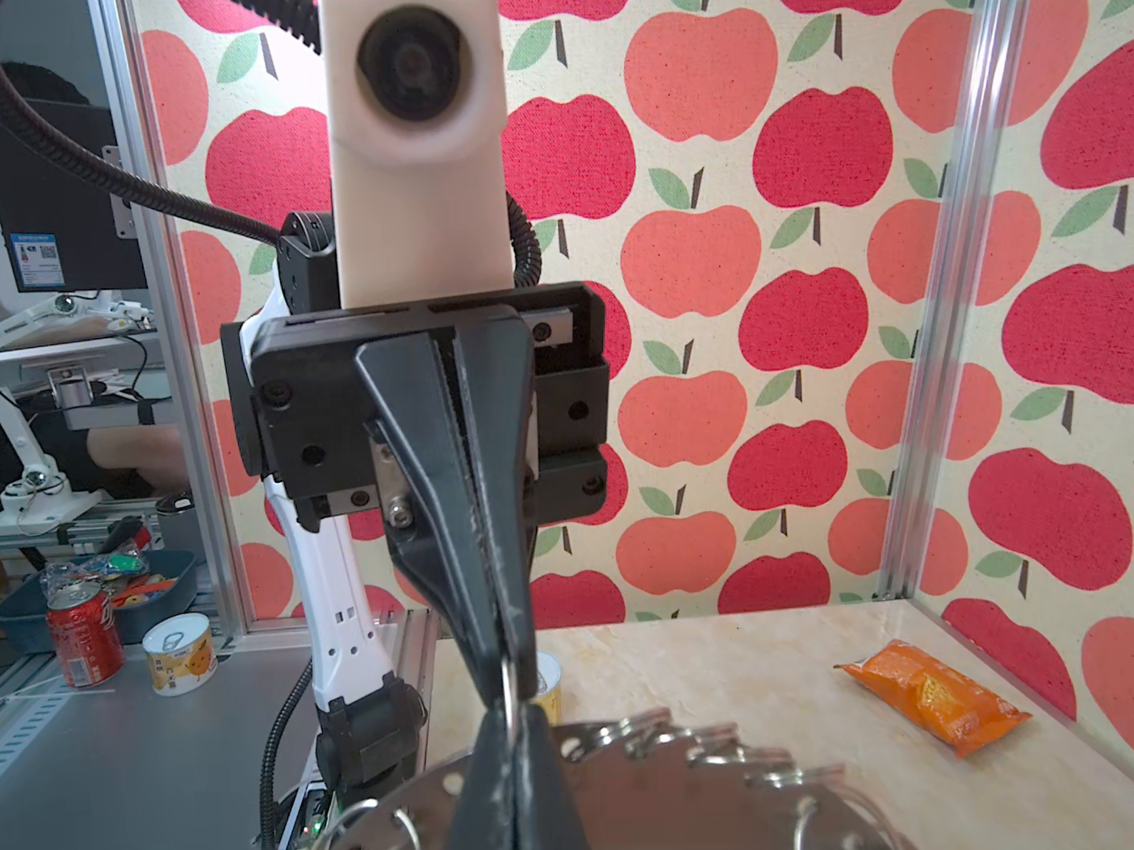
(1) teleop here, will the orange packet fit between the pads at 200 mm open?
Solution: yes
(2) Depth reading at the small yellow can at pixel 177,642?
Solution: In this image, the depth of the small yellow can at pixel 177,642 is roughly 694 mm.
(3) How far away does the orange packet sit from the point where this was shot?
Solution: The estimated depth of the orange packet from the camera is 589 mm.
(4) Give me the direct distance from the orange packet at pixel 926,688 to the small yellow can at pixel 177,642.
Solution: The estimated distance from the small yellow can at pixel 177,642 to the orange packet at pixel 926,688 is 884 mm.
